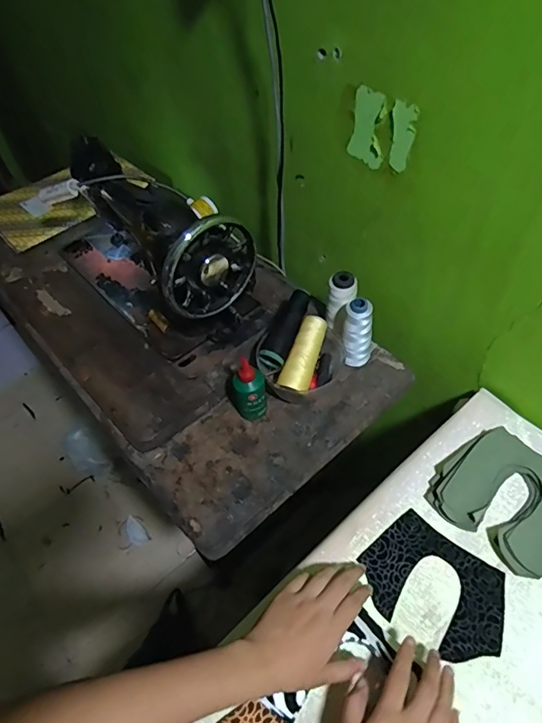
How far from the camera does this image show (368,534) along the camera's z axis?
542 millimetres

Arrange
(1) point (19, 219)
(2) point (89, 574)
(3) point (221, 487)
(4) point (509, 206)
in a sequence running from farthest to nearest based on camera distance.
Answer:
(2) point (89, 574)
(1) point (19, 219)
(3) point (221, 487)
(4) point (509, 206)

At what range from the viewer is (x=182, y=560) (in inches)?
49.03

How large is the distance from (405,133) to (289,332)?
27.5 cm

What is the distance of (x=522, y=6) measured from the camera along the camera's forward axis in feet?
1.285

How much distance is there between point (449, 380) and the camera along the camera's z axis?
28.34 inches

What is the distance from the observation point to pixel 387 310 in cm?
75.4

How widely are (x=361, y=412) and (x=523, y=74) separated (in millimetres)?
414

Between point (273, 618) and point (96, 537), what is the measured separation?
3.331 ft

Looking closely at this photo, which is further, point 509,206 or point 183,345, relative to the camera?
point 183,345

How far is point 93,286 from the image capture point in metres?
0.823

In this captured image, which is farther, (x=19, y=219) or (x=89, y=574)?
(x=89, y=574)

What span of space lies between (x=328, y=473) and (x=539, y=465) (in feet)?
2.164

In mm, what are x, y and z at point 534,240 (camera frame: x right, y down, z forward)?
(272, -124, 488)

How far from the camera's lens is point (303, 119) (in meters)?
0.639

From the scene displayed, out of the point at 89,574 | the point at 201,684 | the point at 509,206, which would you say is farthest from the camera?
the point at 89,574

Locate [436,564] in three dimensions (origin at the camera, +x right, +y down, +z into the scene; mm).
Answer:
(188, 231, 524)

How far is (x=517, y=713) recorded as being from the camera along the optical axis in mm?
434

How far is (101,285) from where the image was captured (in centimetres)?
82.3

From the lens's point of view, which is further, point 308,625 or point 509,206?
point 509,206

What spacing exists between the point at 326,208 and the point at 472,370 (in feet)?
1.040

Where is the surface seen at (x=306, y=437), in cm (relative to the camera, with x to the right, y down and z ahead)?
(4.9, 10.5, 64.5)

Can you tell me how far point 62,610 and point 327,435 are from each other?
991 mm
